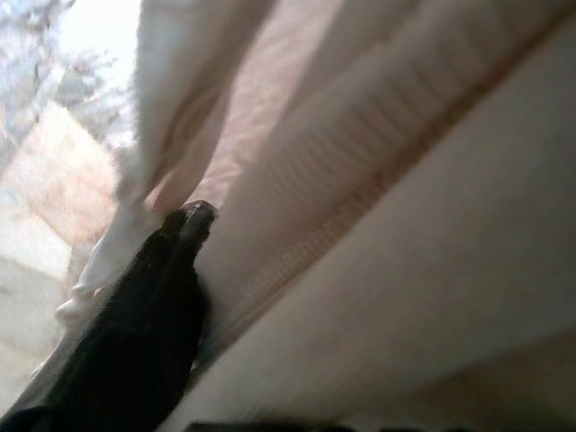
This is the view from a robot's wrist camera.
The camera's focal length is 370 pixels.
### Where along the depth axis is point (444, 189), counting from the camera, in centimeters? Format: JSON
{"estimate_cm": 6.3}

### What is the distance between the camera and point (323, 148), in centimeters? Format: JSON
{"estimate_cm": 6.9}

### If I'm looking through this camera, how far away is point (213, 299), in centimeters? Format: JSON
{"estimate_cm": 6.8}

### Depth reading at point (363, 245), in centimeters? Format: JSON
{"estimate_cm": 6.6}

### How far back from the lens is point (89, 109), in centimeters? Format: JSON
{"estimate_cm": 84.9}

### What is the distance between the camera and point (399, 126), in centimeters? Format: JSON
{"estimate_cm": 7.1}

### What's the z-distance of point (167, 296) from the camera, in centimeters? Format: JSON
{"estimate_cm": 6.4}

